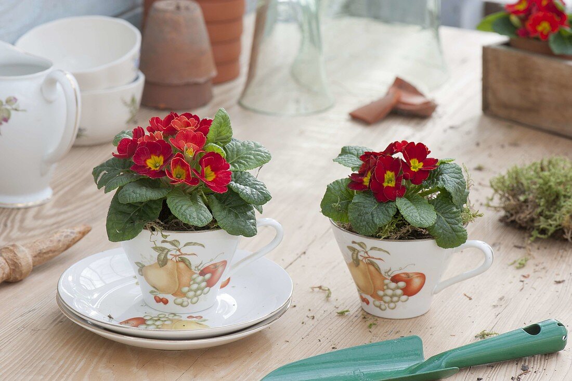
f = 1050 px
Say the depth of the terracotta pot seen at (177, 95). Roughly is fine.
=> The camera is 114 cm from the terracotta pot seen at (177, 95).
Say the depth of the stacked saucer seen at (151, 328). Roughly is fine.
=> The camera is 70 cm from the stacked saucer seen at (151, 328).
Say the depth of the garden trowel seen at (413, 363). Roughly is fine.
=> The camera is 69 cm from the garden trowel seen at (413, 363).
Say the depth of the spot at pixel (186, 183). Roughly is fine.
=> The camera is 67 cm from the spot at pixel (186, 183).
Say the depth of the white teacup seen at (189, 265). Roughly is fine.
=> The camera is 70 cm from the white teacup seen at (189, 265).
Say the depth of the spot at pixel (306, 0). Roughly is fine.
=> The camera is 116 cm from the spot at pixel (306, 0).
